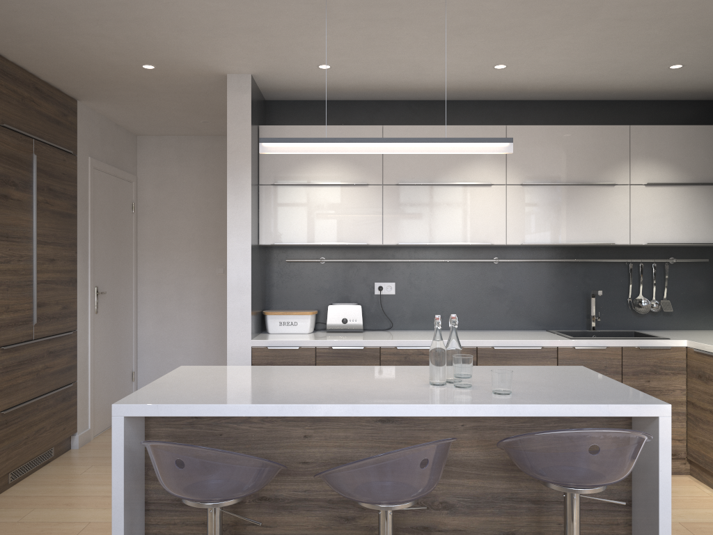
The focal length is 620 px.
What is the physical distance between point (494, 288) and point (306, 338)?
1.43 metres

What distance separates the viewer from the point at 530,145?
4107mm

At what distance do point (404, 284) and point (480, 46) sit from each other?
174cm

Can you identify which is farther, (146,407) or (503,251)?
(503,251)

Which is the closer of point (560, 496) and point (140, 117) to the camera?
point (560, 496)

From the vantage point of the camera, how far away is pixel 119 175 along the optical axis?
5187mm

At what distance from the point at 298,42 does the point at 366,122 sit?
120 cm

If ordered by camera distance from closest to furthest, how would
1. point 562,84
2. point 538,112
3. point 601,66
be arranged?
point 601,66 < point 562,84 < point 538,112

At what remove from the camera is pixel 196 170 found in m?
5.63

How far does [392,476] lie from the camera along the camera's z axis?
5.89 feet

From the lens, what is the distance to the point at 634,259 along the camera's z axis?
438 centimetres

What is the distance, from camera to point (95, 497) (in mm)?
3497

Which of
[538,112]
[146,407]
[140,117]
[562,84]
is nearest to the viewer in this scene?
[146,407]

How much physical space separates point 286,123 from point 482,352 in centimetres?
210

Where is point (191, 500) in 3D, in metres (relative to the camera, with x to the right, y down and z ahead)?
(-0.50, 0.70, 1.87)

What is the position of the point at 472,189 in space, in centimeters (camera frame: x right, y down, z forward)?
(77, -52, 411)

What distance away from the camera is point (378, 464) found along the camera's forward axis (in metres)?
1.78

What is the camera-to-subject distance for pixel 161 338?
222 inches

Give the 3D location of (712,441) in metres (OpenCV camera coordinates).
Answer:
(2.05, 1.00, 3.55)

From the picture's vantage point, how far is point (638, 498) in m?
2.17

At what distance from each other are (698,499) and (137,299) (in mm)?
4586

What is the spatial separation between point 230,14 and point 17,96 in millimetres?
1585

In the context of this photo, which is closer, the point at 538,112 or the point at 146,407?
the point at 146,407
